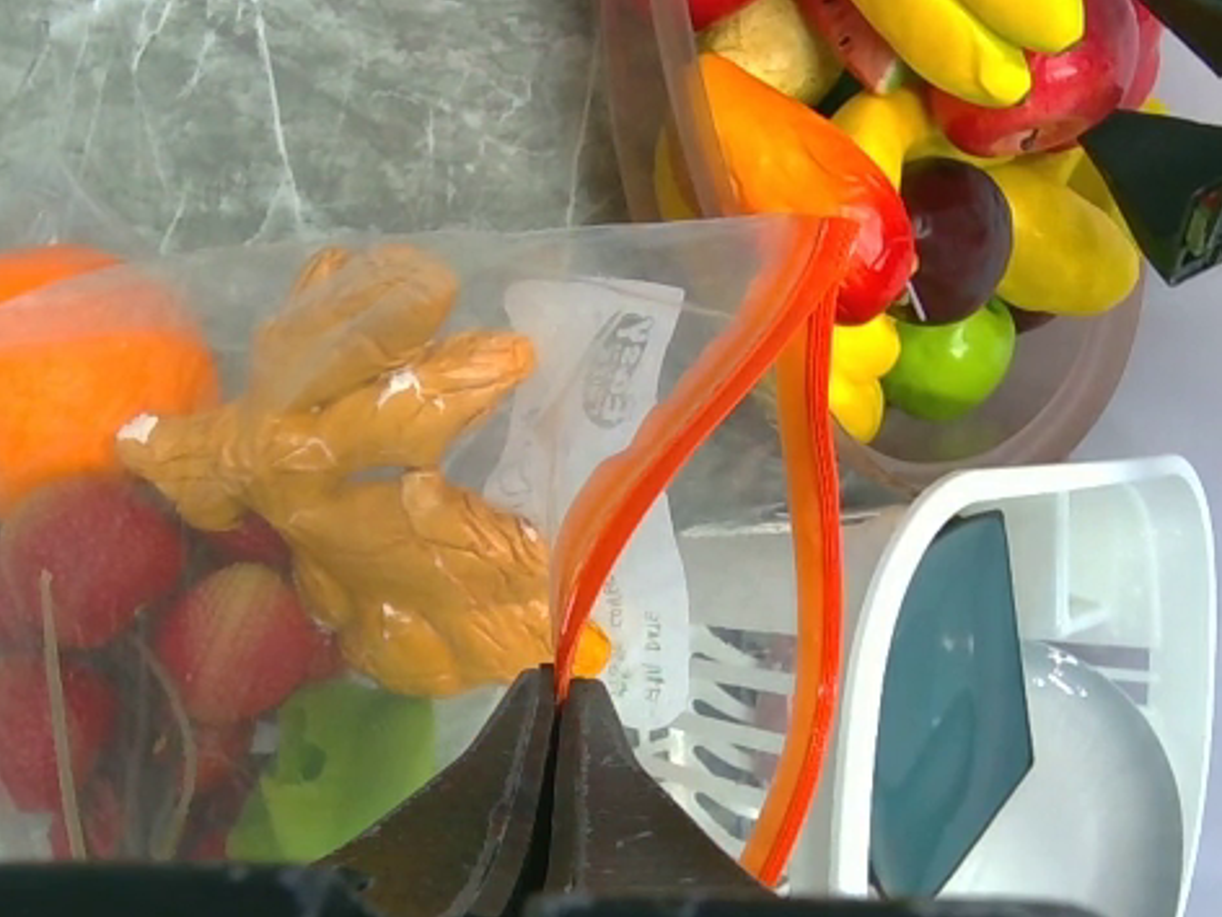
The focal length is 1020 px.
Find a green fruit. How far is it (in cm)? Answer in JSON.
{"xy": [954, 363], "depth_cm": 54.2}
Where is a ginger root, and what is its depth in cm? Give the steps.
Location: (431, 576)
Opposite edges: (298, 587), (519, 334)
Size in pixels = sqrt((519 - 298)^2 + (587 - 334)^2) = 336 px
True size ≈ 8.2 cm
Depth = focal length * true size / size in pixels = 1020 * 8.2 / 336 = 24.9 cm
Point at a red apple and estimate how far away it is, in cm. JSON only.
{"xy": [1080, 84], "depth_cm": 39.0}
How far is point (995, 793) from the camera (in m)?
0.58
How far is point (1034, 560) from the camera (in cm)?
59.0
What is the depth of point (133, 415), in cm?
23.8
